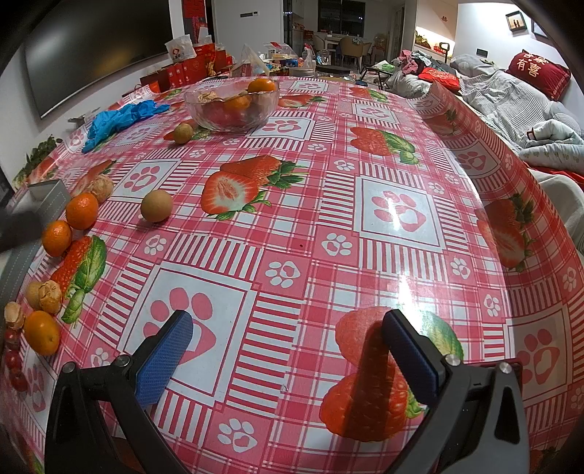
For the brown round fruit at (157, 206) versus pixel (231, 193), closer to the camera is the brown round fruit at (157, 206).
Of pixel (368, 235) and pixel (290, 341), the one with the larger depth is pixel (368, 235).
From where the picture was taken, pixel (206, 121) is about 9.1 in away.
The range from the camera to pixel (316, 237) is 5.8 in.
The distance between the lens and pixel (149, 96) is 18.1 in.
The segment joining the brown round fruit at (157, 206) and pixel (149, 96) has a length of 24.2 in.
